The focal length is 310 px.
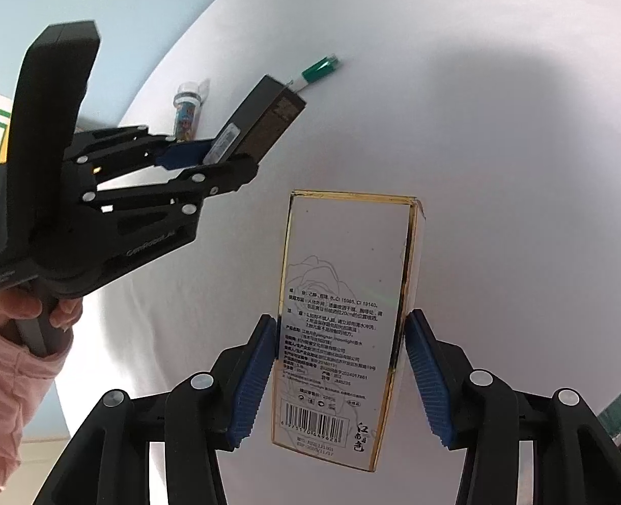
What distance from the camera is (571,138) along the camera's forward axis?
0.442 feet

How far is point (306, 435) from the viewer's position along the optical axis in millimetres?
110

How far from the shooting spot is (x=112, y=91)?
1.434 ft

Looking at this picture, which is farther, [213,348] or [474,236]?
[213,348]

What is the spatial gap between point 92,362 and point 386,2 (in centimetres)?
69.9

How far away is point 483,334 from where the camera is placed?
157 millimetres

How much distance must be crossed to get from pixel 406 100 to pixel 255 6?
31.3 centimetres

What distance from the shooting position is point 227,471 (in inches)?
9.86

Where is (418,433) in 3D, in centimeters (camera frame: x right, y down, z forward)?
(6.6, 11.8, 16.7)

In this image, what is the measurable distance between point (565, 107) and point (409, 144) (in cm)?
11.7

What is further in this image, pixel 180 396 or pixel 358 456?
pixel 358 456

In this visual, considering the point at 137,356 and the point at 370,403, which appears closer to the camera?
the point at 370,403

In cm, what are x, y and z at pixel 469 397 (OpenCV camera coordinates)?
(4.0, 3.9, 6.8)

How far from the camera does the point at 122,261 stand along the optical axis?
142 mm

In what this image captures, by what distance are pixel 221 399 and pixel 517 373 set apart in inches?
6.34

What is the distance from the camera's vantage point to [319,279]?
0.356 feet

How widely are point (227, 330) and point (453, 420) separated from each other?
0.230 metres

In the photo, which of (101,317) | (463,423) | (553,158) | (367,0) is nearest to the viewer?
(463,423)

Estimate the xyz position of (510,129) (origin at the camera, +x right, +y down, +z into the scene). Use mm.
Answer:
(127, -79, 159)

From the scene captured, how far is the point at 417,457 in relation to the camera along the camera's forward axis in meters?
0.165

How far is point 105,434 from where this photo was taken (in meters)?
0.053

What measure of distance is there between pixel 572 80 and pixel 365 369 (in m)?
0.228

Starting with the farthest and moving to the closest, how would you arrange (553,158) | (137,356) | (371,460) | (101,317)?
(101,317) > (137,356) > (553,158) > (371,460)
